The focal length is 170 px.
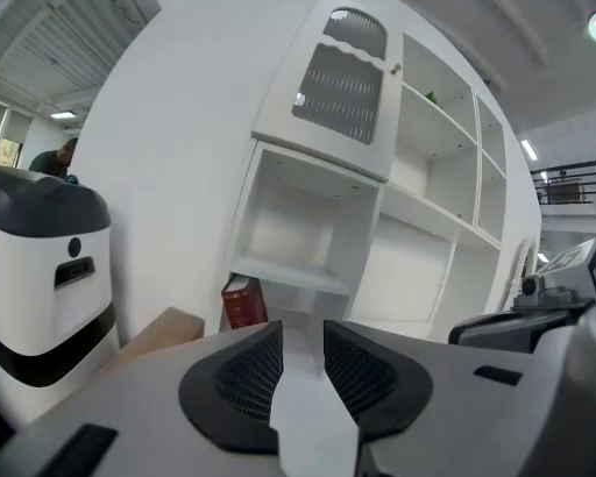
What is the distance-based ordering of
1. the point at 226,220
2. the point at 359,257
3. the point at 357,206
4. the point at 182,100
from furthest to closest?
the point at 182,100 > the point at 357,206 > the point at 359,257 > the point at 226,220

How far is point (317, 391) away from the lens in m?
0.338

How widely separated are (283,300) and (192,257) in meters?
0.379

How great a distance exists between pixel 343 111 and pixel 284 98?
129 mm

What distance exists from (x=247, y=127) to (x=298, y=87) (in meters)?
0.366

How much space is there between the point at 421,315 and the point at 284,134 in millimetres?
985

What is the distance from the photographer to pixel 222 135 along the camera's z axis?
1.918ft

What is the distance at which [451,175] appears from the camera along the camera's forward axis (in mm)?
532

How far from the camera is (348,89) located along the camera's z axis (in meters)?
0.317

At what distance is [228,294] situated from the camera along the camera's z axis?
28.0 centimetres

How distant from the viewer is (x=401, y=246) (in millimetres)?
689

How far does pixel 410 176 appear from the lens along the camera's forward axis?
2.098ft

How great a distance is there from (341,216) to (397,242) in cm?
34.1

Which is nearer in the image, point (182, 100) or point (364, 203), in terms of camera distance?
point (364, 203)

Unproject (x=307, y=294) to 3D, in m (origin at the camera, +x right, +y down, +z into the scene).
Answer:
(0.036, 0.208, 0.628)

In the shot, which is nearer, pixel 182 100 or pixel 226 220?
pixel 226 220

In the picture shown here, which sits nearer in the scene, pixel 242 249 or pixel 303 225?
pixel 242 249

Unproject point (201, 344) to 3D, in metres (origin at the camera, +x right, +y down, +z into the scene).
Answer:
(-0.050, 0.055, 0.078)

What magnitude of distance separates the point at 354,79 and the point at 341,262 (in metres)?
0.462

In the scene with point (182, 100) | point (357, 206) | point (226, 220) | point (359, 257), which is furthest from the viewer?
point (182, 100)

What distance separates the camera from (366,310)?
2.260 ft

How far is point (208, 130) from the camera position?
57.7 cm

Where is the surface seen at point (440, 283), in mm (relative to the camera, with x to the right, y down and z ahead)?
(734, 237, 741)
